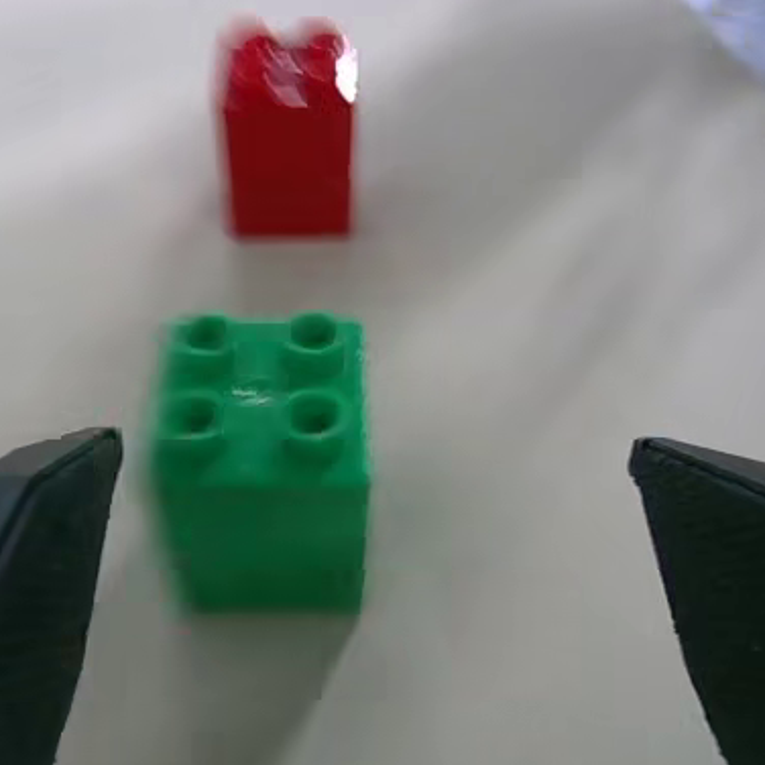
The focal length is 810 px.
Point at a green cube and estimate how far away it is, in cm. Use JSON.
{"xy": [267, 456], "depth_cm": 11.4}
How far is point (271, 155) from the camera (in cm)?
19.3
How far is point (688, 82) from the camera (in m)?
0.255
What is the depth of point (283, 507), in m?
0.115
